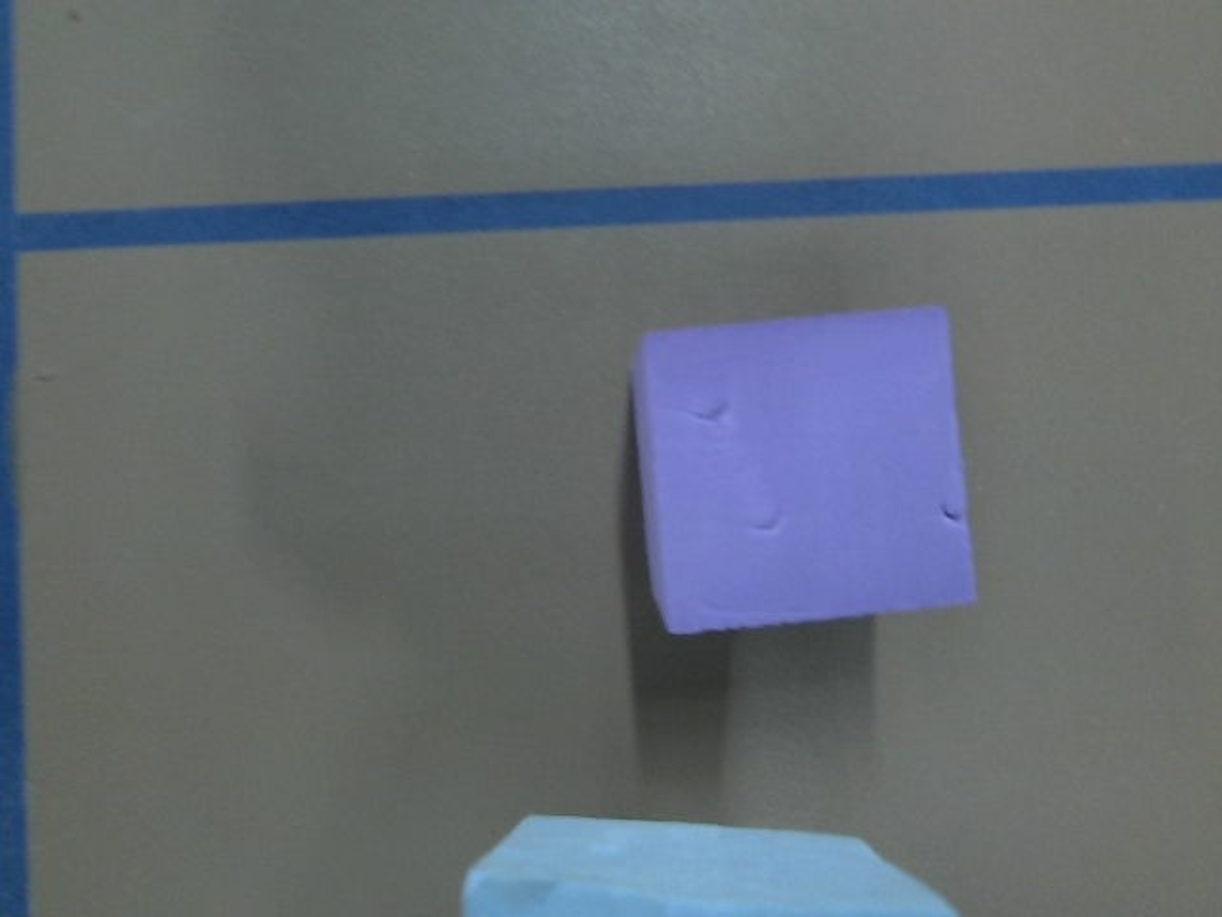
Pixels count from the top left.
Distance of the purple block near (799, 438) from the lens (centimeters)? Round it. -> That's 17 centimeters.
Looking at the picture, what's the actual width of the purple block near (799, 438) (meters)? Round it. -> It measures about 0.06 meters.
